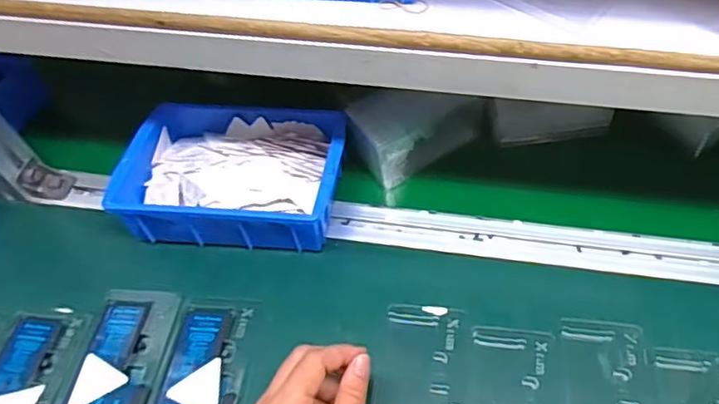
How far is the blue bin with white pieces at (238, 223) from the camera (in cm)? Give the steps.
Opposite edges: (112, 171), (336, 185)
Real size ≈ 22.3 cm
Apparent size = √((336 − 112)² + (185 − 171)²) = 224 px
Focal length ≈ 580 px
Depth = focal length × real size ÷ apparent size = 580 × 22.3 ÷ 224 = 57.7 cm
